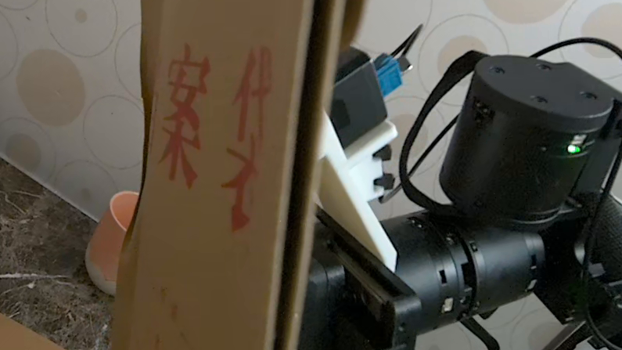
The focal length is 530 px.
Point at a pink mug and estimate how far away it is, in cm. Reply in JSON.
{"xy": [106, 243], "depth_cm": 61.7}
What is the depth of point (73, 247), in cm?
67.2
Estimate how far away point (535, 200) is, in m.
0.23
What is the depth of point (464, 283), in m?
0.25
